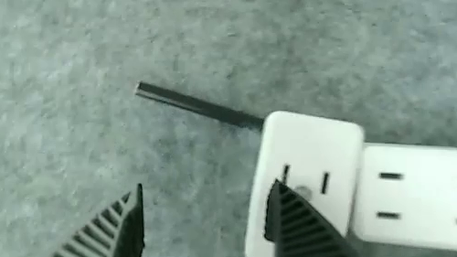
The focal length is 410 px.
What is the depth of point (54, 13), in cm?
17.7
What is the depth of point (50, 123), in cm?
16.6
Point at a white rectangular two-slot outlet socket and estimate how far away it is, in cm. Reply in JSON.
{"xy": [418, 195], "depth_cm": 12.6}
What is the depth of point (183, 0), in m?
0.172
